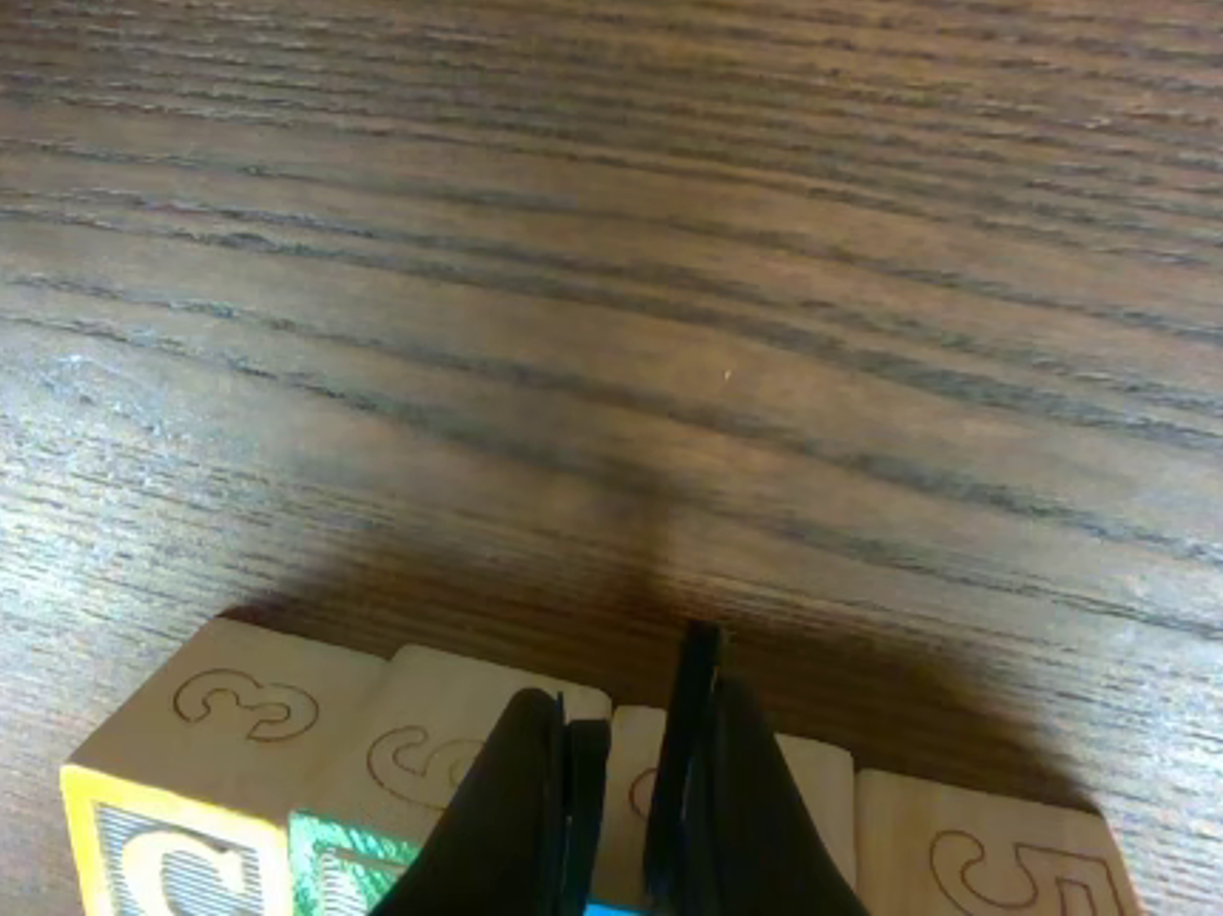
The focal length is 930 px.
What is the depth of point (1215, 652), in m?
0.10
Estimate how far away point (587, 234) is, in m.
0.10
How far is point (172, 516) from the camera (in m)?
0.13
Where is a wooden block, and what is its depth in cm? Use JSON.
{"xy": [971, 854], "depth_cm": 10.2}
